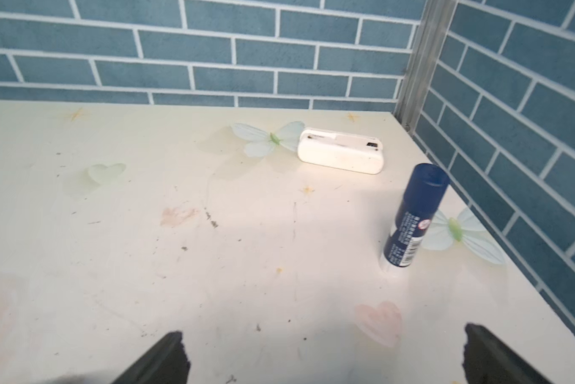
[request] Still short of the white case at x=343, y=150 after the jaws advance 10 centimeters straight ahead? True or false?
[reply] true
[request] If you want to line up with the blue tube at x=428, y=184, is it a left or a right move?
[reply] Right, as far as I can tell.
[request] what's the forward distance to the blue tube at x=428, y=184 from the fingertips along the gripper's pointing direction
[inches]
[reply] 4.4 inches along the approach axis.
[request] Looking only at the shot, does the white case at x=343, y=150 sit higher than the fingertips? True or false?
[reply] True.
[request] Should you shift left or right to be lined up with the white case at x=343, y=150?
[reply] Right, I think.
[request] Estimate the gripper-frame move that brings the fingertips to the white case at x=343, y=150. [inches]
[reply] Move 1.1 inches to the right, 1.6 inches down and 10.3 inches forward.
